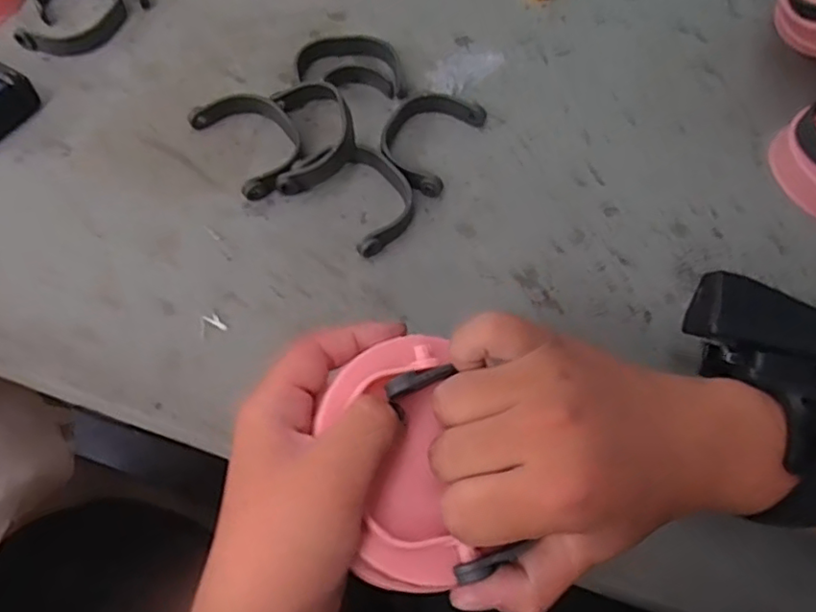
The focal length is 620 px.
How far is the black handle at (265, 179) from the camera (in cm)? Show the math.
Edge pixels: (197, 107), (265, 197)
Physical span ≈ 7.0 cm
Span in pixels = sqrt((265 - 197)^2 + (197 - 107)^2) = 113 px
Depth = focal length * physical span / span in pixels = 620 * 7.0 / 113 = 38.4 cm
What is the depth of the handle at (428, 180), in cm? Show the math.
Edge pixels: (470, 102), (413, 189)
Physical span ≈ 6.6 cm
Span in pixels = sqrt((470 - 413)^2 + (189 - 102)^2) = 104 px
Depth = focal length * physical span / span in pixels = 620 * 6.6 / 104 = 39.3 cm
